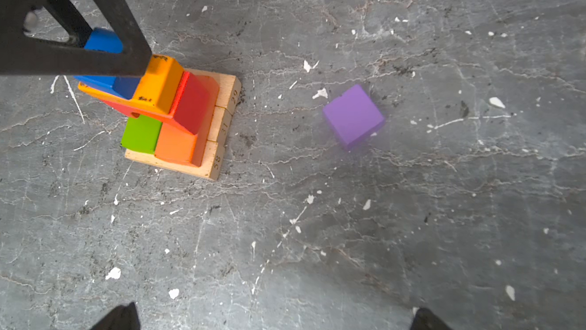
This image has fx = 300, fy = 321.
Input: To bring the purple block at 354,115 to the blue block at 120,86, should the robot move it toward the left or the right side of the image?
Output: left
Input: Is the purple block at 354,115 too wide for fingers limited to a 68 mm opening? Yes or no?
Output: no
